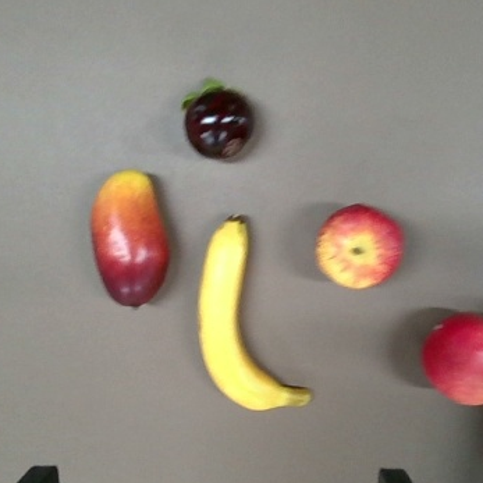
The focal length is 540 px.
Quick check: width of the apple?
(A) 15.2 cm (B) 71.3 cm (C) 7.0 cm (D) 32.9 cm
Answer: (C)
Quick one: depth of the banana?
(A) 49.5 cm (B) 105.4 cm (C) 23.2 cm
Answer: (A)
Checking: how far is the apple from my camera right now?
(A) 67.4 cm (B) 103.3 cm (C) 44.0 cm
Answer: (C)
